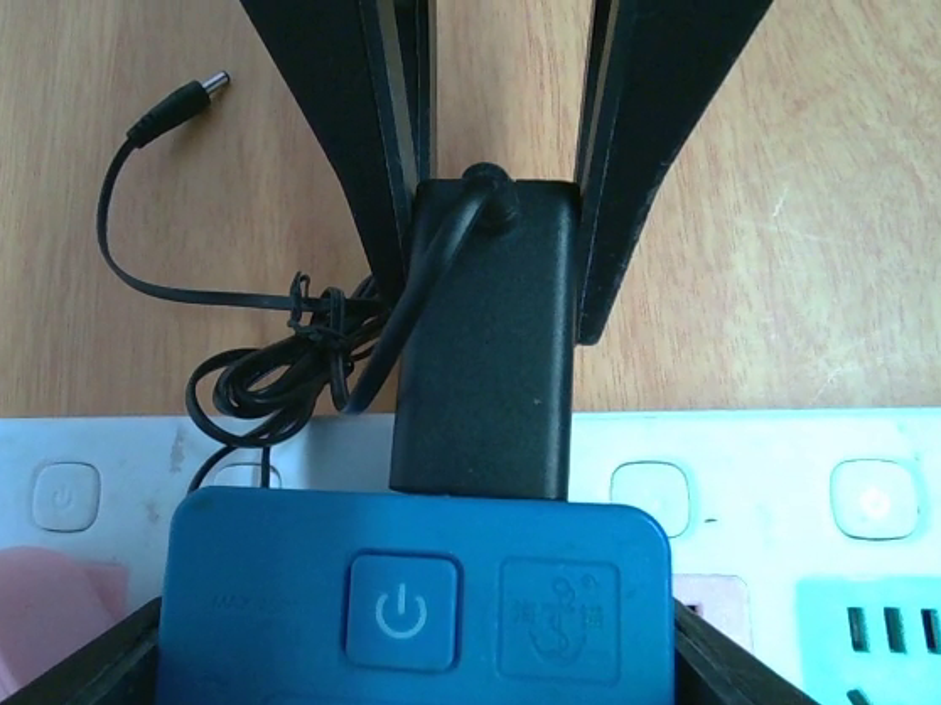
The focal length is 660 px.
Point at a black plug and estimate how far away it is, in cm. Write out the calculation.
Location: (193, 100)
Edges: (126, 138), (227, 77)
Apparent size = sqrt((227 - 126)^2 + (138 - 77)^2) = 118 px
True size: about 3.5 cm
Distance = focal length * true size / apparent size = 660 * 3.5 / 118 = 19.6 cm
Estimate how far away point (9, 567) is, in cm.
12.2
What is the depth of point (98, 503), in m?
0.14
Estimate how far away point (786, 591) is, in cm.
12.3
